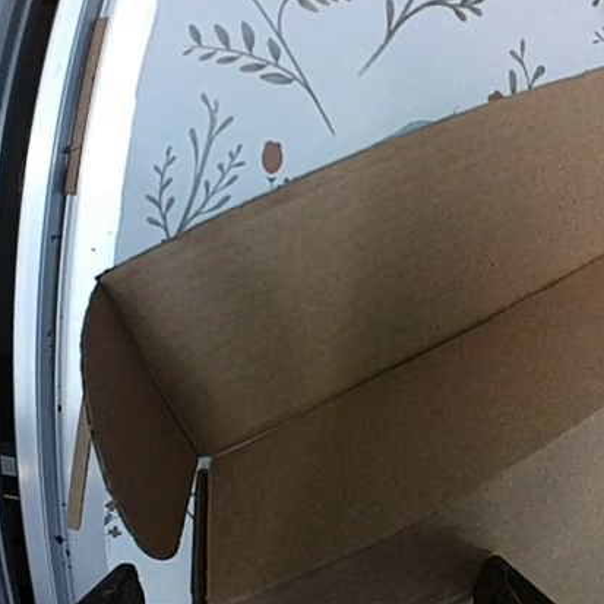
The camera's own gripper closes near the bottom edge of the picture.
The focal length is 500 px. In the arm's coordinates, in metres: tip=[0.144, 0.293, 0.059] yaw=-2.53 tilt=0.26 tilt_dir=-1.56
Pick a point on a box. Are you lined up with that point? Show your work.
Box: at (497, 274)
Where the gripper would land: (309, 591)
Gap right in the image ≈ 0.065 m
Gap up in the image ≈ 0.057 m
Image right, in the arm's axes = (cos(yaw), sin(yaw)) = (cos(-2.53), sin(-2.53)) = (-0.819, -0.574)
Image up, in the arm's axes = (-sin(yaw), cos(yaw)) = (0.574, -0.819)
Move = gap right × image right + gap up × image up = 0.065 × (-0.819, -0.574) + 0.057 × (0.574, -0.819) = (-0.021, -0.084) m
Goal = tip + move = (0.144, 0.293) + (-0.021, -0.084) = (0.123, 0.209) m
Distance to move = √((-0.021)² + (-0.084)²) = 0.087 m
Lined up (within 0.02 m)? 0.087 ≥ 0.02, so no
